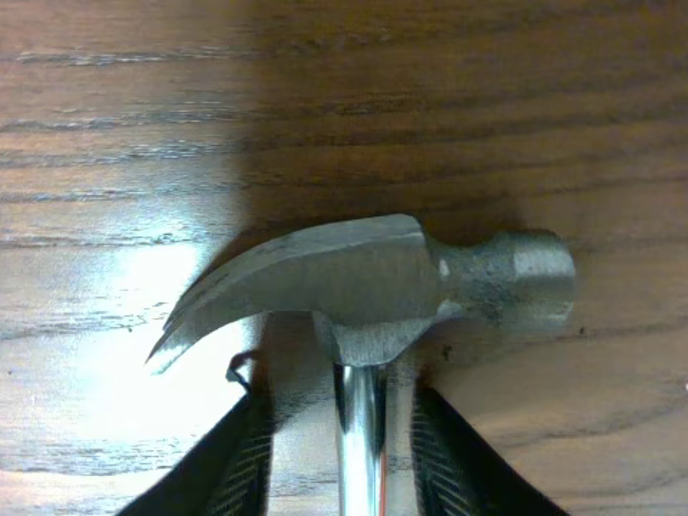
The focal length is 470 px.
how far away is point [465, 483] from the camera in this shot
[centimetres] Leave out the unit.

6.2

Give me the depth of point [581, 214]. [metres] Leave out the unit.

0.079

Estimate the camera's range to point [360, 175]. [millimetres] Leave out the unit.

76

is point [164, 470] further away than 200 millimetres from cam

no

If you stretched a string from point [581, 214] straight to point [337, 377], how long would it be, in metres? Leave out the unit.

0.052

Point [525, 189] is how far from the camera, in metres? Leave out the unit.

0.077

